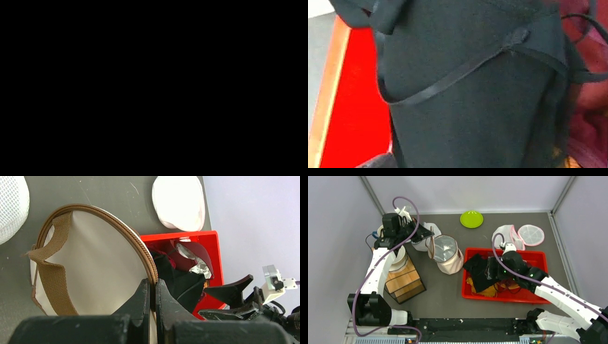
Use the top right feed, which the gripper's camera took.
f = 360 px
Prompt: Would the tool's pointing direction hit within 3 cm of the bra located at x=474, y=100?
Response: yes

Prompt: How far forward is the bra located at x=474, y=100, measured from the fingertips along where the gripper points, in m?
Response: About 0.030 m, forward only.

